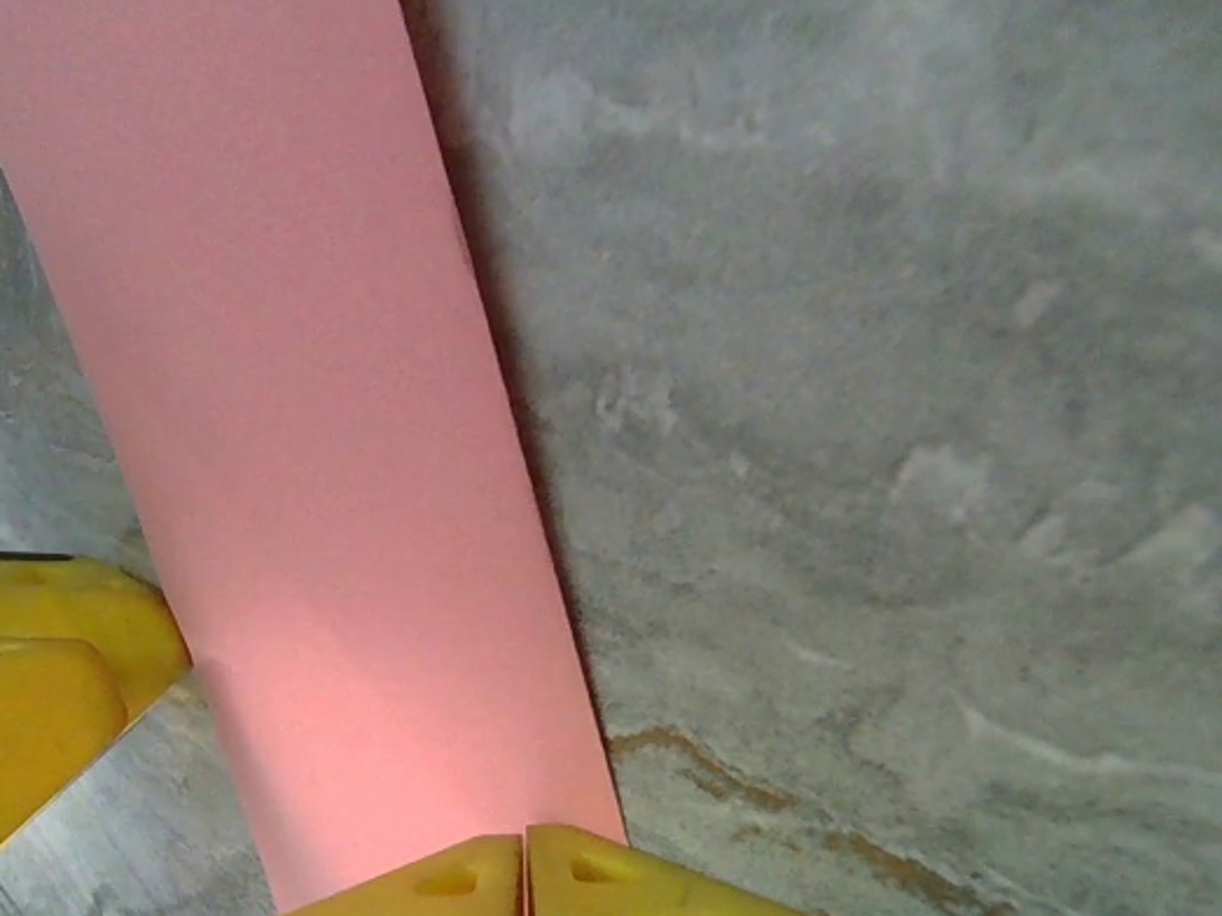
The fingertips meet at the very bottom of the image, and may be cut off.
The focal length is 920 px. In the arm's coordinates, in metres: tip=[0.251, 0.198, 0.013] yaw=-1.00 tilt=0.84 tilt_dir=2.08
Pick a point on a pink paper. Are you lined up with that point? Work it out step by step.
Pink paper: at (213, 134)
Where the gripper would land if it went straight down: (545, 861)
Error right in the picture ~ -0.046 m
Error up in the picture ~ 0.070 m
Picture right, in the arm's axes = (cos(yaw), sin(yaw)) = (cos(-1.00), sin(-1.00)) = (0.540, -0.841)
Picture up, in the arm's axes = (-sin(yaw), cos(yaw)) = (0.841, 0.540)
Move = error right * picture right + error up * picture up = -0.046 * (0.540, -0.841) + 0.070 * (0.841, 0.540) = (0.034, 0.076) m
Target = tip + move = (0.251, 0.198) + (0.034, 0.076) = (0.285, 0.274) m
Length of the move = sqrt(0.034**2 + 0.076**2) = 0.083 m
Lined up (within 0.02 m)? 0.083 >= 0.02, so no
